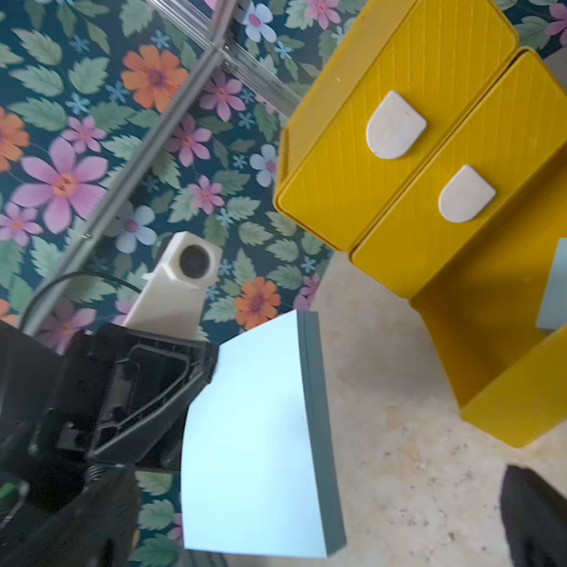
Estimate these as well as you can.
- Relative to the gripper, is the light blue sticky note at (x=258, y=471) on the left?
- Yes
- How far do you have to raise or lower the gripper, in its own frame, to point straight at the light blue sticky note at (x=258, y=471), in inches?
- 1.4 inches down
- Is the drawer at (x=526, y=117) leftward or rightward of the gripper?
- Right
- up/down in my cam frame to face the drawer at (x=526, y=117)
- Up
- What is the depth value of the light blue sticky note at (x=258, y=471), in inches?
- 5.5 inches
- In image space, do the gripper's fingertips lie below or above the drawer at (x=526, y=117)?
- Below
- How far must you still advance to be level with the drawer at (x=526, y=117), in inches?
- 8.8 inches
